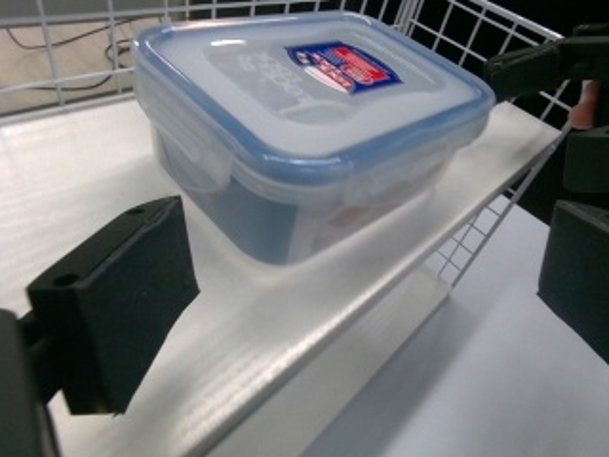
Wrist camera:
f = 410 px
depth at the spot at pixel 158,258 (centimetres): 8.7
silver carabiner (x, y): silver carabiner not visible
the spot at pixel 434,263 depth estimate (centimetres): 44.2
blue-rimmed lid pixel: 316,90
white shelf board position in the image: 50,208
